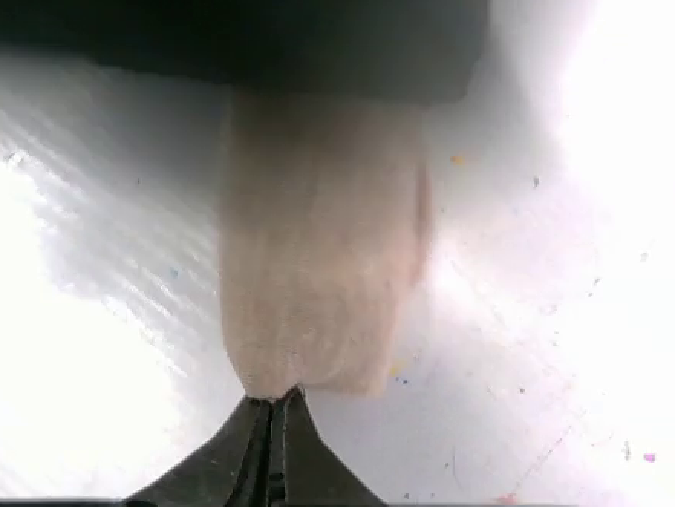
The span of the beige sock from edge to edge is 55mm.
